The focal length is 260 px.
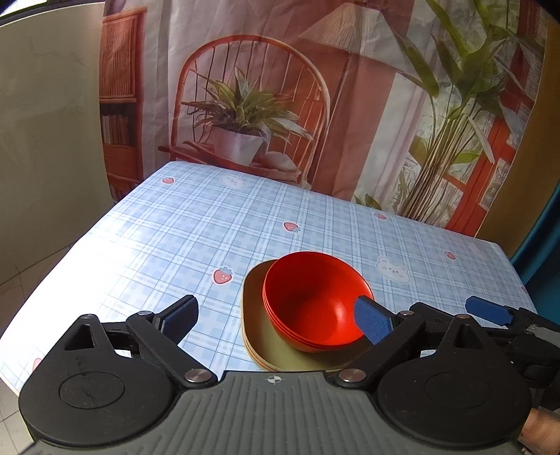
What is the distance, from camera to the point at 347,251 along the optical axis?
0.41m

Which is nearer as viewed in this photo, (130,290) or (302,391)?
(302,391)

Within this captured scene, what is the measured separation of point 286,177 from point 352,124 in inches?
8.43

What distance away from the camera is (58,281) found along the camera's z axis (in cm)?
26.2

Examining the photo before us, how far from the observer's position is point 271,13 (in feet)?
1.31

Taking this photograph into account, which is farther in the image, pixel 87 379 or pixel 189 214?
pixel 189 214

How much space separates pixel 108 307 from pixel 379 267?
15.69 inches

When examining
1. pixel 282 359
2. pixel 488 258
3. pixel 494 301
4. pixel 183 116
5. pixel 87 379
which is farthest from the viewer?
pixel 183 116

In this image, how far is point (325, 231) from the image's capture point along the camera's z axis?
1.460 feet

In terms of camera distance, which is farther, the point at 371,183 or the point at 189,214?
the point at 371,183

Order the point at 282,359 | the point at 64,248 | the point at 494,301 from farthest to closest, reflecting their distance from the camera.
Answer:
the point at 64,248
the point at 494,301
the point at 282,359

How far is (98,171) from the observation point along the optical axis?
78.2 cm

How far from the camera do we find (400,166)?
558 millimetres

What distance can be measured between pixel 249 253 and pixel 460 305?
371 millimetres

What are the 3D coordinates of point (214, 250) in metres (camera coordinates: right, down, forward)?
(-0.090, 0.022, 0.368)

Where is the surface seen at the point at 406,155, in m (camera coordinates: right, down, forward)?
(0.305, -0.187, 0.538)

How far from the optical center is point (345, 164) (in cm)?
59.7

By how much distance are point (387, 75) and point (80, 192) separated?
1108 mm

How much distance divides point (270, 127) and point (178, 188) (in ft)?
0.84

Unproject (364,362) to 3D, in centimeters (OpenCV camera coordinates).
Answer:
(2.5, 3.6, 6.4)

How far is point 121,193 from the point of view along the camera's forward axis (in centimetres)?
81.6

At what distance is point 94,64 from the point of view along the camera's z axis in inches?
20.17

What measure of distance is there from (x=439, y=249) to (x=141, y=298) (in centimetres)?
54.3
